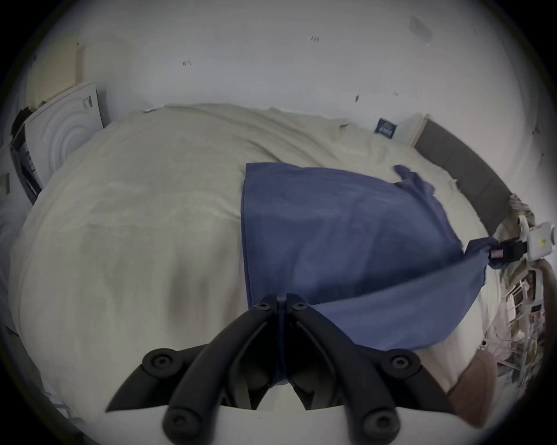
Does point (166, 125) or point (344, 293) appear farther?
point (166, 125)

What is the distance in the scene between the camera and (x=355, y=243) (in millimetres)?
204

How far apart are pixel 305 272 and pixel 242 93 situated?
3.083 feet

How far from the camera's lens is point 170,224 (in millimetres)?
191

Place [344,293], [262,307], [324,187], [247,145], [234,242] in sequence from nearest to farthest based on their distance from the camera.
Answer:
[262,307] → [344,293] → [234,242] → [324,187] → [247,145]

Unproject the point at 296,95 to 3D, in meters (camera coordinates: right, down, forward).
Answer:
(0.096, -0.703, 0.733)

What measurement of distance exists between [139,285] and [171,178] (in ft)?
0.61

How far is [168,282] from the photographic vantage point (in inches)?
5.82

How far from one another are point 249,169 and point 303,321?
0.27m

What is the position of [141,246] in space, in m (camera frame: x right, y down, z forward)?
(-0.175, 0.029, 0.162)

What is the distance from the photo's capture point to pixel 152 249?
6.48 inches

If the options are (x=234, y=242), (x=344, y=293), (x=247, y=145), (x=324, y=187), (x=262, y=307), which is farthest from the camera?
(x=247, y=145)

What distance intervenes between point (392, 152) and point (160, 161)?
85.2 cm

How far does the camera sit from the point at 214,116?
0.48 meters

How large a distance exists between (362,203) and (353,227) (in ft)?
0.20

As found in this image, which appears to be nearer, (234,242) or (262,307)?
(262,307)

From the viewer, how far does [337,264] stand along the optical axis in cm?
18.4

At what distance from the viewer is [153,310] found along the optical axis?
0.12m

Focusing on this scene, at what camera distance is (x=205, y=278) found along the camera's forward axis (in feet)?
0.53

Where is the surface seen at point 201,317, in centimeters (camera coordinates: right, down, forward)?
(-7.7, 9.4, 13.5)

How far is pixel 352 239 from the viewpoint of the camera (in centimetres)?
20.7

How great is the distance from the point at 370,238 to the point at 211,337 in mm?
229
